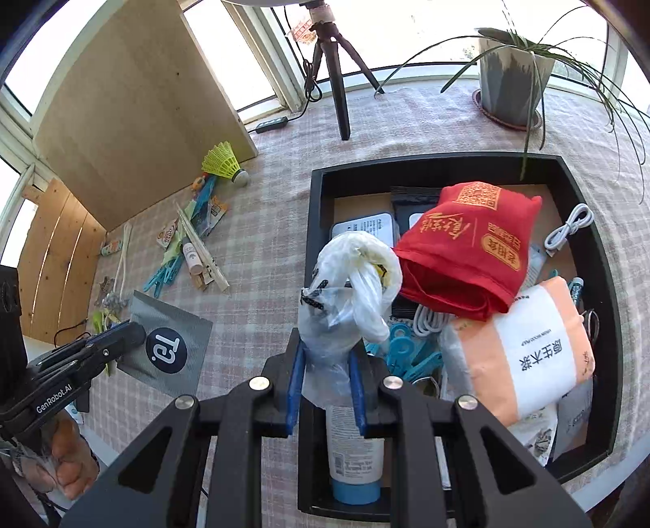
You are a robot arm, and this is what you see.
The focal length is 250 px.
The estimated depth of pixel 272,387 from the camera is 3in.
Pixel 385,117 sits 13in from the camera.
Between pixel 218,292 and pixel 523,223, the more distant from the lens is pixel 218,292.
